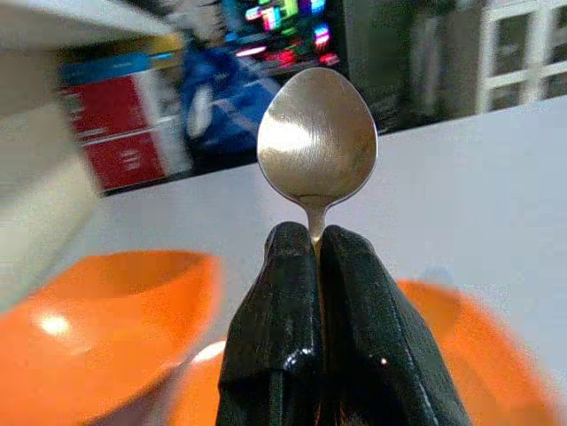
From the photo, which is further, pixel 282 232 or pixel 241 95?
pixel 241 95

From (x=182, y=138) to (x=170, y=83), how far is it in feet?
0.554

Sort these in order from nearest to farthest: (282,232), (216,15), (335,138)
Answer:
(282,232) < (335,138) < (216,15)

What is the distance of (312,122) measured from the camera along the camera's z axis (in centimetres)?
12.8

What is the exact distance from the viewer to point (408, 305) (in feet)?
0.219

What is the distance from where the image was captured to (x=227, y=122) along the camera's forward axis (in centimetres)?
77.0

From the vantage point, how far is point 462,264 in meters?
0.338

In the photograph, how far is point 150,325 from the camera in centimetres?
31.6

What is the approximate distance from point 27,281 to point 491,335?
1.674 ft

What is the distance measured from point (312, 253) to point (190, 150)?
73.8 centimetres

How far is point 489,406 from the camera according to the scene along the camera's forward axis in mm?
212

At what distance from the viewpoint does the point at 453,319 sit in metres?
0.264

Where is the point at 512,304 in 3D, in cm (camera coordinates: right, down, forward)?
(17.8, 7.2, 28.4)

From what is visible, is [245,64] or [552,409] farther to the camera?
[245,64]

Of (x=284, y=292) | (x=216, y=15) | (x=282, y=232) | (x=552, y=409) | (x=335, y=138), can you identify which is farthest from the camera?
(x=216, y=15)

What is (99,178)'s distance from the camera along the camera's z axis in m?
0.723

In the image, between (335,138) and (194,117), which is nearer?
(335,138)

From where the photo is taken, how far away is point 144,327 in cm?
31.5

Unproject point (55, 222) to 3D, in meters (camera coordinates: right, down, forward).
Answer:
(-0.354, 0.013, 0.551)

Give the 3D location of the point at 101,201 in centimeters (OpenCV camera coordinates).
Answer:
(-34.9, -2.4, 67.9)

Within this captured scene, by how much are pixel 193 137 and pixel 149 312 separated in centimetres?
49.5

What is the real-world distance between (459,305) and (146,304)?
0.265m

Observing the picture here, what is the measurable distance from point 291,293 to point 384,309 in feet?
0.055
